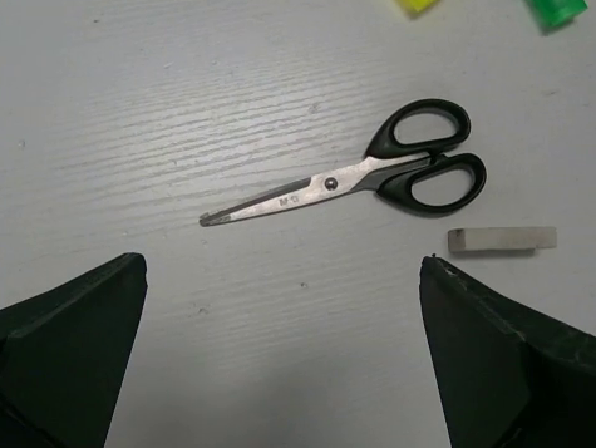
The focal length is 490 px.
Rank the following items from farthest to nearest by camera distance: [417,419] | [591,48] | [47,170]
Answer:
[591,48]
[417,419]
[47,170]

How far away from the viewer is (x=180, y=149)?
0.839 ft

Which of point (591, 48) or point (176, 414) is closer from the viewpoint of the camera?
point (176, 414)

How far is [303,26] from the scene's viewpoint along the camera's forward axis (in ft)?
0.89

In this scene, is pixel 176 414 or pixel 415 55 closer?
pixel 176 414

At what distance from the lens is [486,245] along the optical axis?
259 millimetres

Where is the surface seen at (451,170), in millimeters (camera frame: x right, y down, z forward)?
(87, -31, 278)

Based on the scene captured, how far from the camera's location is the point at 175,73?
258 mm

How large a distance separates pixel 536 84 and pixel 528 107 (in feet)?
0.05

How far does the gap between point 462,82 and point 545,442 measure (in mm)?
246

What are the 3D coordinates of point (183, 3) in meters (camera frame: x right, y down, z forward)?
(-0.062, -0.119, 0.261)

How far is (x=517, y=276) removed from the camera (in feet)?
0.92

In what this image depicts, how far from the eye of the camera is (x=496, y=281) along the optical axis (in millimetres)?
279

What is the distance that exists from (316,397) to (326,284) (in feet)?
0.19

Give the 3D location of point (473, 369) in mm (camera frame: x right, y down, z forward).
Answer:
(37, 30, 104)

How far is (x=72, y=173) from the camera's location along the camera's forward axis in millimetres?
247

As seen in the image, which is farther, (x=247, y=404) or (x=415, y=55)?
(x=415, y=55)

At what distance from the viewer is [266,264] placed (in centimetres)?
25.9

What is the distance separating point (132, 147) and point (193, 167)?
33 millimetres

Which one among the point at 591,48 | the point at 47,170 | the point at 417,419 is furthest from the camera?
the point at 591,48

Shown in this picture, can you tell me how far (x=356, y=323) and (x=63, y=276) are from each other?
0.15m

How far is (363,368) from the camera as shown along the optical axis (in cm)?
26.4

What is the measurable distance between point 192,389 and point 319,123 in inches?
6.05
